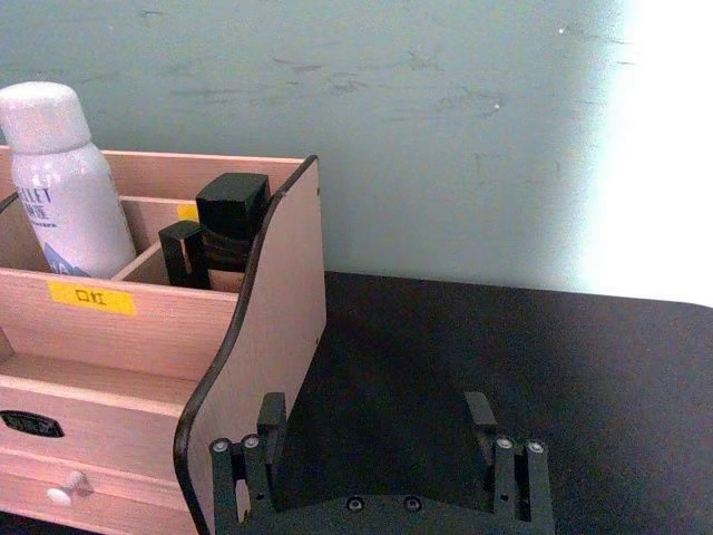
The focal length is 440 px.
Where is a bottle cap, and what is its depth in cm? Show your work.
Location: (42, 122)
Opposite edges: (45, 83), (45, 153)
Apparent span = 153 - 83 = 70 px
True span: about 3.3 cm
Distance from the camera = focal length * true span / apparent span = 440 * 3.3 / 70 = 20.7 cm
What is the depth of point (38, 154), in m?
0.207
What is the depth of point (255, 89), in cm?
36.3
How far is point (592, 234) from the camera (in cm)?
36.9
